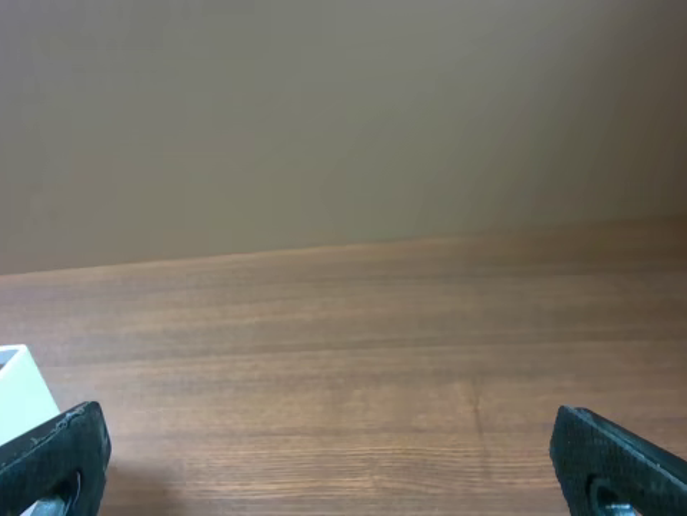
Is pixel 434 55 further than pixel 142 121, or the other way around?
pixel 142 121

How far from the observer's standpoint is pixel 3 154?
1.918 ft

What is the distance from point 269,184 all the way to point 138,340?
0.24 meters

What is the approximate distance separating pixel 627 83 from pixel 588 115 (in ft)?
0.17

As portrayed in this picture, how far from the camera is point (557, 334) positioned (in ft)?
1.35

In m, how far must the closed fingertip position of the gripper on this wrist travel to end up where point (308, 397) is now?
0.29

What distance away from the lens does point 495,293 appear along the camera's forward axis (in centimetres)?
48.4

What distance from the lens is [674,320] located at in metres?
0.41

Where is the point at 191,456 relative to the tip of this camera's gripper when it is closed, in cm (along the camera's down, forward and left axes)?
(10.9, 23.9, 10.9)

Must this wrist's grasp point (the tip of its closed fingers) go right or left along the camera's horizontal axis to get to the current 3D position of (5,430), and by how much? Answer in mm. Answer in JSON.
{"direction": "left", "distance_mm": 200}

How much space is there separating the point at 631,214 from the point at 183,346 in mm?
569

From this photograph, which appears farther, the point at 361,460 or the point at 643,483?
the point at 361,460

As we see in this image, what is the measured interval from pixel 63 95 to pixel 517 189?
1.861ft

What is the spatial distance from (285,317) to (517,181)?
1.098 ft

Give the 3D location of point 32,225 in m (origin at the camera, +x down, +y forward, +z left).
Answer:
(-0.044, 0.630, 0.426)

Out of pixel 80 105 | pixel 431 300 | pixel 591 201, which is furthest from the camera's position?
pixel 591 201

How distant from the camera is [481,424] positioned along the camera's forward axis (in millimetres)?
331

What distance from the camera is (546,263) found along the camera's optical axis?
1.735 ft

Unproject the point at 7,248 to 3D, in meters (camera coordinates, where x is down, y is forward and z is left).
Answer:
(-0.013, 0.647, 0.473)

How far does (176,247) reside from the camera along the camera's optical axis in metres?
0.64

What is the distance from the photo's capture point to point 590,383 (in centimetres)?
35.6

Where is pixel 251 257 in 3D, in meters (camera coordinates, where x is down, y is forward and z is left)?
(-0.001, 0.631, 0.125)

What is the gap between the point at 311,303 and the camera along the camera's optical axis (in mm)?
506

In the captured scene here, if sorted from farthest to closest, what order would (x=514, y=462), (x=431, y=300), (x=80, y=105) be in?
(x=80, y=105)
(x=431, y=300)
(x=514, y=462)

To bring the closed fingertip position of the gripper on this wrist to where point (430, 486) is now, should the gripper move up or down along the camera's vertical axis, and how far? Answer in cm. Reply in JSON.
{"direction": "down", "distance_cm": 10.9}

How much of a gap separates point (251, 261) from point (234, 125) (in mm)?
175

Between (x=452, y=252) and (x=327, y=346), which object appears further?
(x=452, y=252)
